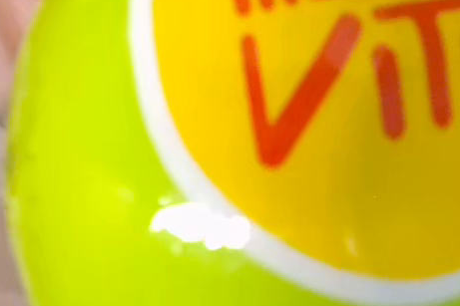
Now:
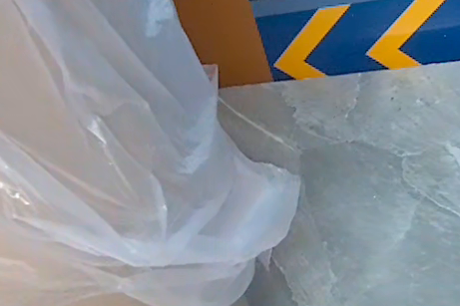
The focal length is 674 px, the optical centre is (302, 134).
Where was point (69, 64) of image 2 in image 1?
hidden
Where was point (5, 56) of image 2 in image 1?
hidden
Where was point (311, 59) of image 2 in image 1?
hidden
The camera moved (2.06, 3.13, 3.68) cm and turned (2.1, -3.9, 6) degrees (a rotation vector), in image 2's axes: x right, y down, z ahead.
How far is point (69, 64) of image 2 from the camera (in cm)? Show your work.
In image 1: hidden, so can't triangulate
Depth by eye ≈ 19.6 cm
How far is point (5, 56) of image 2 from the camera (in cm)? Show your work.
In image 1: hidden, so can't triangulate
Depth by eye ≈ 18.0 cm
